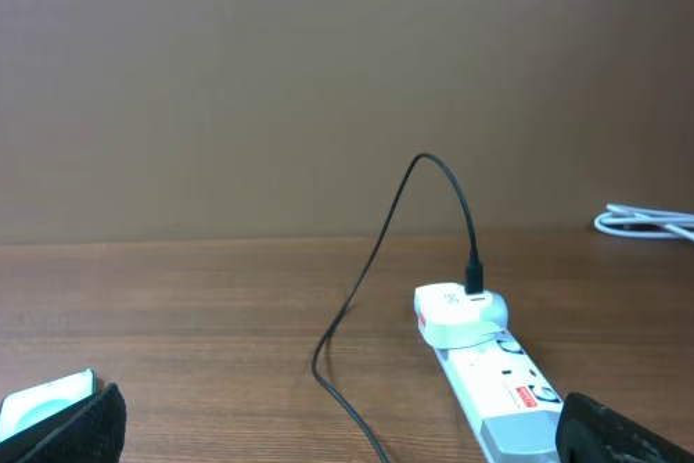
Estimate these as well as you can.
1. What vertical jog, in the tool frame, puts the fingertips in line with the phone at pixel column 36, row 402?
Down: 189 mm.
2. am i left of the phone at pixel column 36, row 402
No.
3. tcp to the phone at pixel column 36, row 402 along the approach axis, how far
About 199 mm.
